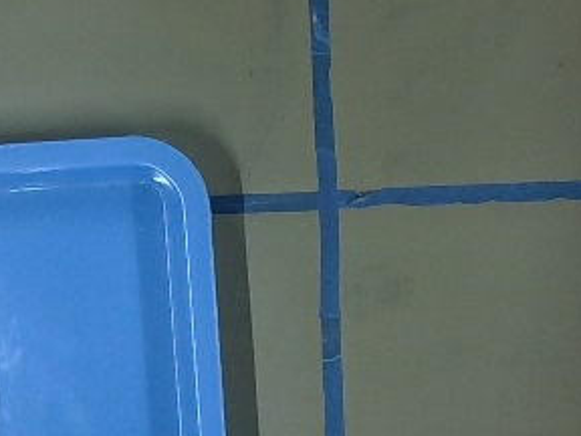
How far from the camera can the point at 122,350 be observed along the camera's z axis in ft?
1.624

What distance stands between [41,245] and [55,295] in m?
0.027

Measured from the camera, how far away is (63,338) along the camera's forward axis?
49.3 cm

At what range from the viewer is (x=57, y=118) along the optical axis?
481 millimetres

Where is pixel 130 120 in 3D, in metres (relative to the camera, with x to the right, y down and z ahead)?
(-0.083, -0.051, 0.483)

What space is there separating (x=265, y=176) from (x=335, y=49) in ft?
0.247

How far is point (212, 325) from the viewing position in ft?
1.528

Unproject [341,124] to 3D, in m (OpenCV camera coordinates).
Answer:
(0.027, -0.049, 0.486)

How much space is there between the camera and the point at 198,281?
463 millimetres

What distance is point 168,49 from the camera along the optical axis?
47.9cm

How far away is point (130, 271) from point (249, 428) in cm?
10.4

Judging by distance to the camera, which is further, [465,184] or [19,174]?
[465,184]

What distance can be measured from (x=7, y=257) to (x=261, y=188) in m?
0.137

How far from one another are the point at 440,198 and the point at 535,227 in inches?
2.05

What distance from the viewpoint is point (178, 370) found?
49.6cm

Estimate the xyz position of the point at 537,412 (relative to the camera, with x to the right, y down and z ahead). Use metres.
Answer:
(0.130, 0.103, 0.506)

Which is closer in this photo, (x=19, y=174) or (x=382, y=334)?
(x=19, y=174)

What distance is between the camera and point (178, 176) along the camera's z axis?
456 mm

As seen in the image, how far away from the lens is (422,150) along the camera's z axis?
0.489 m

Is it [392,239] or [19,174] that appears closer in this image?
[19,174]

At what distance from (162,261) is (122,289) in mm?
26
